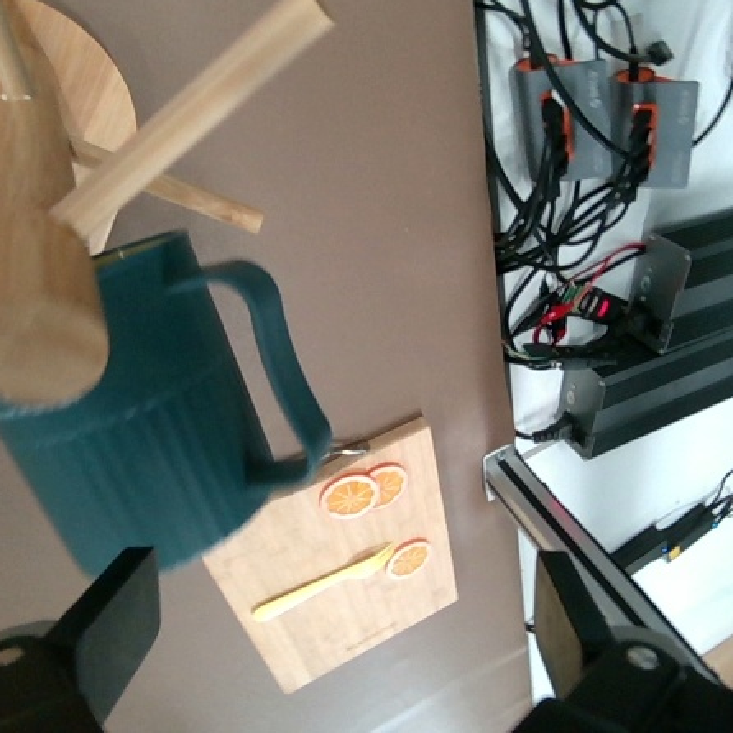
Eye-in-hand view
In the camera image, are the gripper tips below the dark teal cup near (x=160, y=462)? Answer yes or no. Yes
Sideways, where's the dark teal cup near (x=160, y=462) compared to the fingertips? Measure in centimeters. Left 5.8 centimeters
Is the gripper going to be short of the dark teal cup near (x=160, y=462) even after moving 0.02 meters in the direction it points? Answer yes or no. Yes
